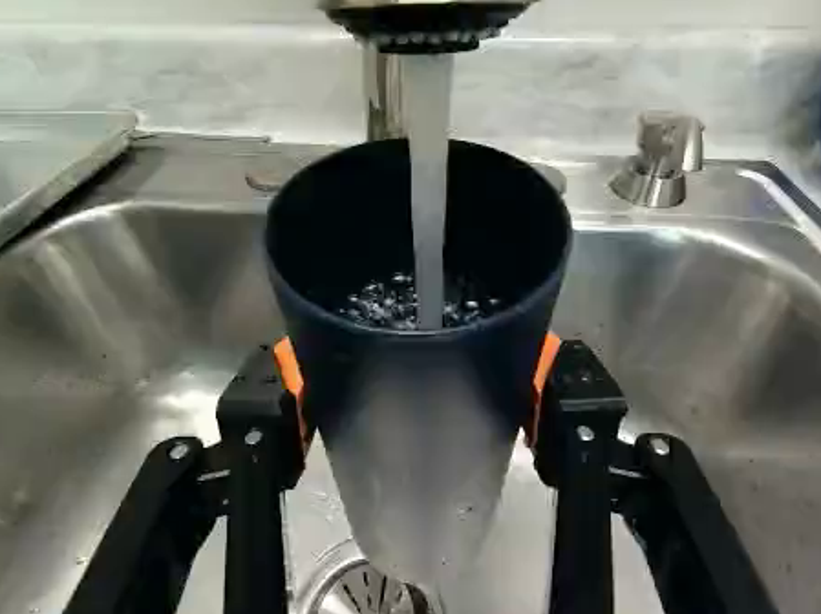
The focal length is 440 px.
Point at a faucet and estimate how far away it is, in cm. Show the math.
Position in the image: (651, 178)
Edge pixels: (642, 205), (682, 115)
Size in the image = sqrt((682 - 642)^2 + (205 - 115)^2) = 98 px
True size: about 6.7 cm
Depth = focal length * true size / size in the image = 440 * 6.7 / 98 = 30.1 cm
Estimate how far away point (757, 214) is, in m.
0.313
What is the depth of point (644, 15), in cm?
36.2
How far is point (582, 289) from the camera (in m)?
0.342
